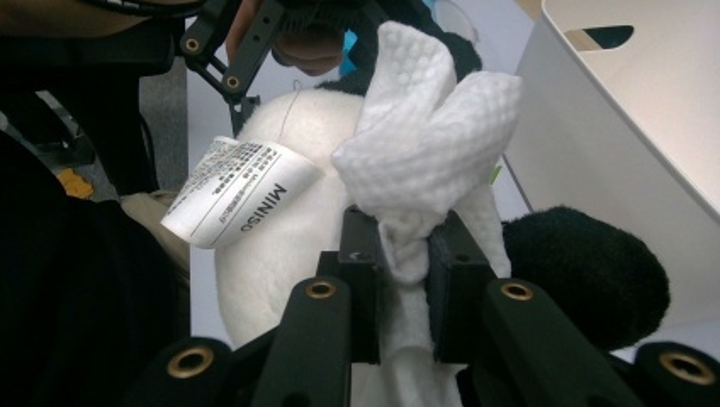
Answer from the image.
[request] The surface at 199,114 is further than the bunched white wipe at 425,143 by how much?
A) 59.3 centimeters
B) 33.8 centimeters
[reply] B
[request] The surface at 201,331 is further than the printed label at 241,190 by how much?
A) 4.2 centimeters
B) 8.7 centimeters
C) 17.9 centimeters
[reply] C
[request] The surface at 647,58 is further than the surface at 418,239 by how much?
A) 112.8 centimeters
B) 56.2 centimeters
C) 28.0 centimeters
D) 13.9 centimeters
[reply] C
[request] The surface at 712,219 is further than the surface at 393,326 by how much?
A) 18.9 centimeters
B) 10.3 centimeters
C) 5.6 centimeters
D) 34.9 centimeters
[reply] B
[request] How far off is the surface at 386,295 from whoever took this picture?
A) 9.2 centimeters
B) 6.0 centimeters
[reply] A
